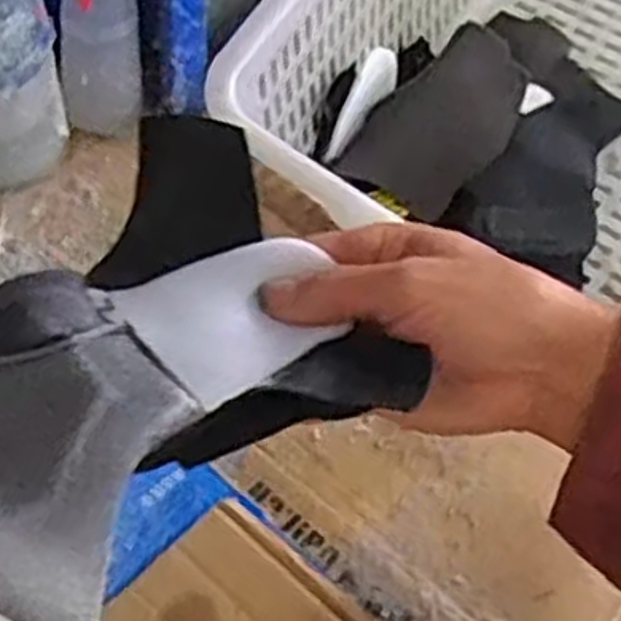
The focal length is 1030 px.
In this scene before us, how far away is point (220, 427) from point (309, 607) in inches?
5.85

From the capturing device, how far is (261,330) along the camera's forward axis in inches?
16.21

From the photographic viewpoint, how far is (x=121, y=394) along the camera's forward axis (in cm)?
36.2

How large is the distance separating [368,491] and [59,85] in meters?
0.30

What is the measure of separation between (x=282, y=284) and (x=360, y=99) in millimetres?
452

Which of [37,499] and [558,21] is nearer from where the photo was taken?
[37,499]

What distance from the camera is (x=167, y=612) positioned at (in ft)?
1.53

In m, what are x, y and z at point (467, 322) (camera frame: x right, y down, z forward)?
(0.056, 0.005, 0.385)

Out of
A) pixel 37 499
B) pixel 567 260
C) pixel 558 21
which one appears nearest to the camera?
pixel 37 499

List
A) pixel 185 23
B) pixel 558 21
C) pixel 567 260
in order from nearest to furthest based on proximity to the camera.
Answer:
pixel 185 23
pixel 567 260
pixel 558 21

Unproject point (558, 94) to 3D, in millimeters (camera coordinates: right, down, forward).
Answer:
(198, -173, 901)

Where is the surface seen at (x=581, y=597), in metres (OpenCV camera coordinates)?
(0.130, 0.139, 0.507)

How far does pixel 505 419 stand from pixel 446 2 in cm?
57.5

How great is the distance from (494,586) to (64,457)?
256 millimetres

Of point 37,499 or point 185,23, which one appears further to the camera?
point 185,23

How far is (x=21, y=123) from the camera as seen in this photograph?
1.944 feet

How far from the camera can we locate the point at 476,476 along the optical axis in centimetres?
54.5

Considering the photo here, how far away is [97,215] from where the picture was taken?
2.060 feet

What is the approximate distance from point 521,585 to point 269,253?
0.705ft

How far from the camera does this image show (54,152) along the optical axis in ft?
2.07

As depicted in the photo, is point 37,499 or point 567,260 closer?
point 37,499

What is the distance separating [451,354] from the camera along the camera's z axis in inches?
15.46

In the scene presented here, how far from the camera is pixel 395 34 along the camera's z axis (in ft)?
2.76
